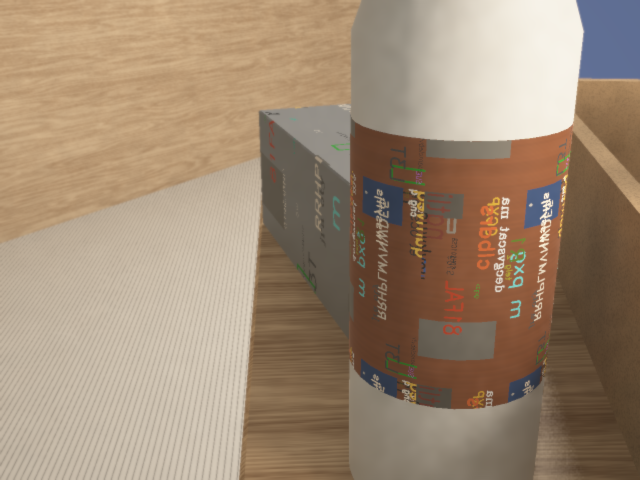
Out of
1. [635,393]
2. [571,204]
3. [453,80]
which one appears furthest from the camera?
[571,204]

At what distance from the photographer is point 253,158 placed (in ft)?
12.449

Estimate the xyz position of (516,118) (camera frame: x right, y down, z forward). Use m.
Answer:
(0.047, -0.029, 0.181)

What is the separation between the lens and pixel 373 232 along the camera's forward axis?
0.667 feet

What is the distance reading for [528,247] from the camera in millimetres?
196

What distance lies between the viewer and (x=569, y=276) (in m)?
0.361

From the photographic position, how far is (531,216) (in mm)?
193

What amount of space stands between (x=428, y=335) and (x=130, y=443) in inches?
60.67

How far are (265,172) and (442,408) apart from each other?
25.9 centimetres

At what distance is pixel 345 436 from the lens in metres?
0.264

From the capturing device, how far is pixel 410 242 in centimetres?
19.6

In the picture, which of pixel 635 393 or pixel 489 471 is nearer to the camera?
pixel 489 471

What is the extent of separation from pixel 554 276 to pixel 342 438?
9.7cm

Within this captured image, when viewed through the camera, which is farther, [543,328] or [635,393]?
[635,393]

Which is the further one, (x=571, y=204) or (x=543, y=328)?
(x=571, y=204)

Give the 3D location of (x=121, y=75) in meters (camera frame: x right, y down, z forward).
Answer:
(-0.790, -0.654, 3.026)

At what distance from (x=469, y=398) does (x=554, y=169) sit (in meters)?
0.066

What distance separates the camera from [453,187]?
0.186 meters

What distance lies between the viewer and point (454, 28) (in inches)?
6.86

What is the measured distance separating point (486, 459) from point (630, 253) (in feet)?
0.311

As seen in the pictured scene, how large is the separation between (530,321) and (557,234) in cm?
2.5

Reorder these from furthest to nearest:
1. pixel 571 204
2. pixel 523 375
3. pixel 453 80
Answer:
pixel 571 204 > pixel 523 375 > pixel 453 80

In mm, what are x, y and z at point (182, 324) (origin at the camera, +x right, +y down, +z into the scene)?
(-386, 237, 2135)
